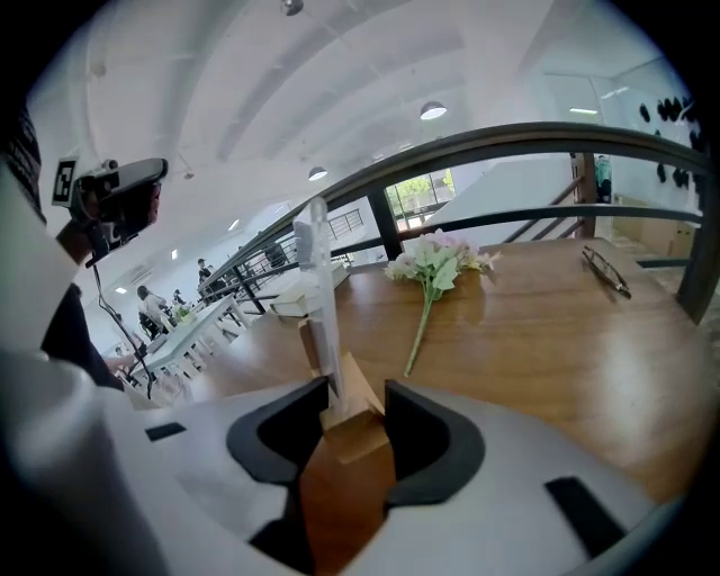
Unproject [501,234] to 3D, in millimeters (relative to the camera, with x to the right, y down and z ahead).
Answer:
(1445, -626, 1408)

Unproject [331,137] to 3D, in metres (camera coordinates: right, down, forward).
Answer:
(-0.844, -4.514, 3.817)

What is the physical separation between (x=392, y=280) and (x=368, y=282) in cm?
6.5

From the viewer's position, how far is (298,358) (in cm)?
28.2

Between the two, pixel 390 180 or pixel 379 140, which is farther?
pixel 379 140

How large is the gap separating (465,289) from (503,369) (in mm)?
156

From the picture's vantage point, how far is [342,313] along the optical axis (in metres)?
0.355

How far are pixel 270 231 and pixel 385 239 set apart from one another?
1.955 ft

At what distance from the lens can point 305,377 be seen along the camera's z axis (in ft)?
0.781

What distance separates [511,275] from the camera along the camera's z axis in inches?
9.41

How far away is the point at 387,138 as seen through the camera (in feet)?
13.510

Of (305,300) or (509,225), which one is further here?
(509,225)

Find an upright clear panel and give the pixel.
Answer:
(320, 287)

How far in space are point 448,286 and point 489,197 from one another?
1.801 metres

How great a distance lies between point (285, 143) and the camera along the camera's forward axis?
342.4 centimetres

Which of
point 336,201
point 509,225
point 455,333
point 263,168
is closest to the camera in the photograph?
point 455,333

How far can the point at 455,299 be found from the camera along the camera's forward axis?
25.3 cm

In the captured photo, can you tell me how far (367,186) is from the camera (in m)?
0.470
